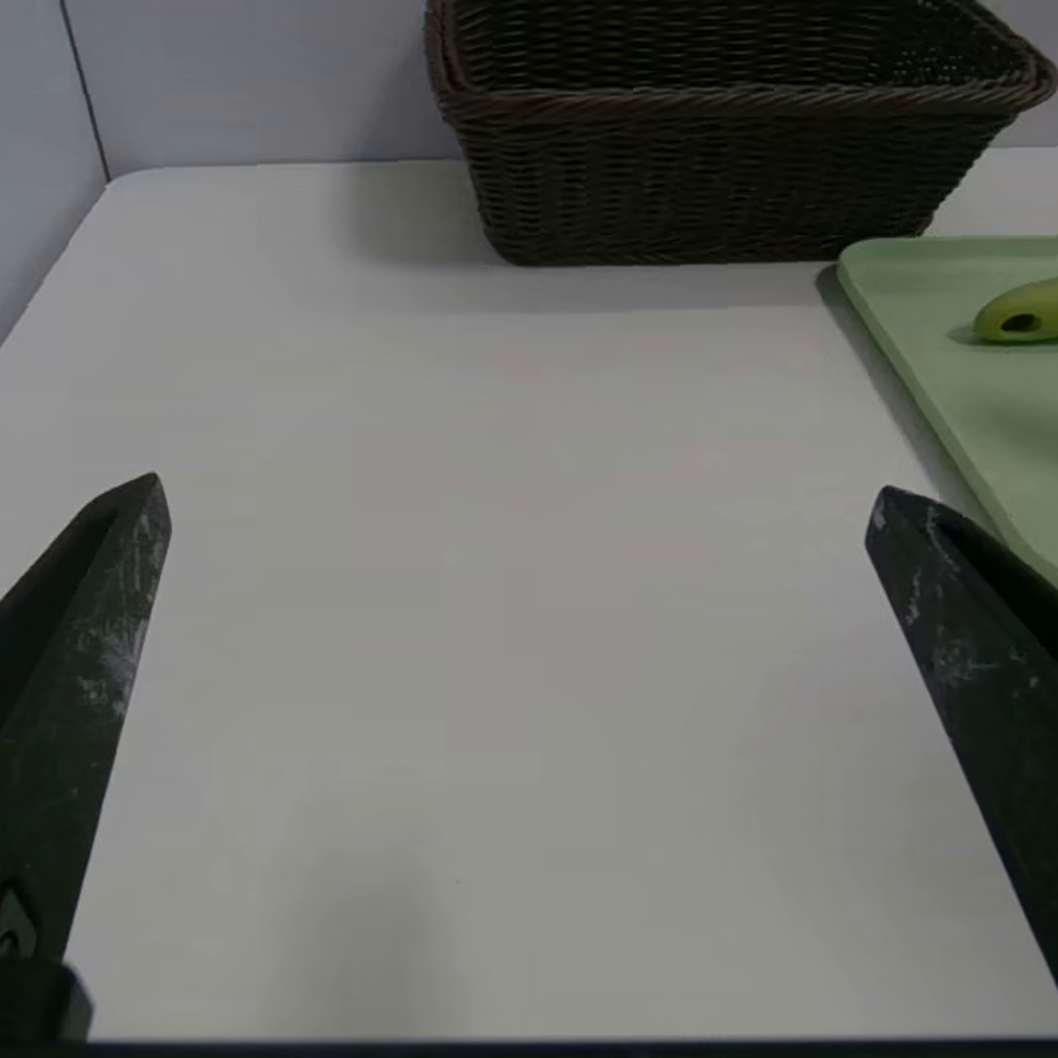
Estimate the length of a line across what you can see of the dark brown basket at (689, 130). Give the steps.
True span: about 25.4 cm
Edge pixels: (456, 132), (997, 132)
Span in the image = 997 - 456 = 541 px
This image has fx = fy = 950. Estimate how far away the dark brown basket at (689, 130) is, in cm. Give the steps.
Distance = focal length * true span / span in the image = 950 * 25.4 / 541 = 44.6 cm
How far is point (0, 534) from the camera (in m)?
0.365
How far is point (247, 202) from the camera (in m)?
0.593
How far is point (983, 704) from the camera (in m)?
0.098
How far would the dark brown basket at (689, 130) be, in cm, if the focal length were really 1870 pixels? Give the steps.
Distance = focal length * true span / span in the image = 1870 * 25.4 / 541 = 87.8 cm
